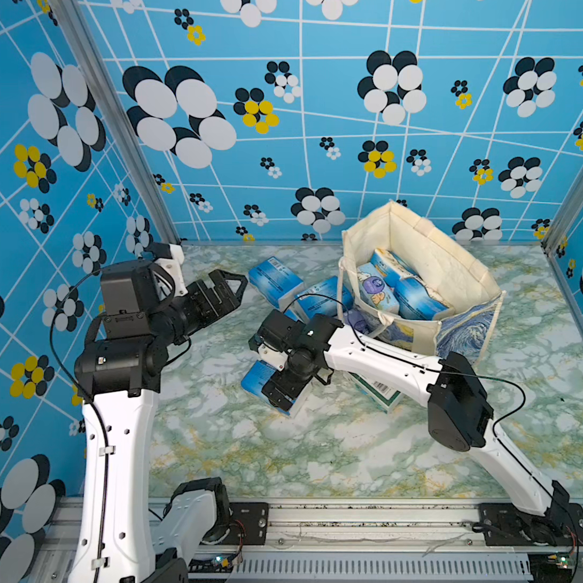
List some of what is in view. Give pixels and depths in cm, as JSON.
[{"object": "aluminium front rail", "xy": [303, 526], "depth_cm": 76.4}]
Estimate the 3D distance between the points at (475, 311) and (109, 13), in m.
0.927
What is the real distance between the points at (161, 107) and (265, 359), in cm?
64.6
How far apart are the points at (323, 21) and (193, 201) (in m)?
0.606
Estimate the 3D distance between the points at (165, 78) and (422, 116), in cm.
60.3
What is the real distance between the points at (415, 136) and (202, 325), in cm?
71.4
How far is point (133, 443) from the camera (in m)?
0.406
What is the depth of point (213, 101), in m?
0.923
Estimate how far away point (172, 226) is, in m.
1.213
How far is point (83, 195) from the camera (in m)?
0.843
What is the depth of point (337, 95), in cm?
92.1
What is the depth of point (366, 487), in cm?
79.5
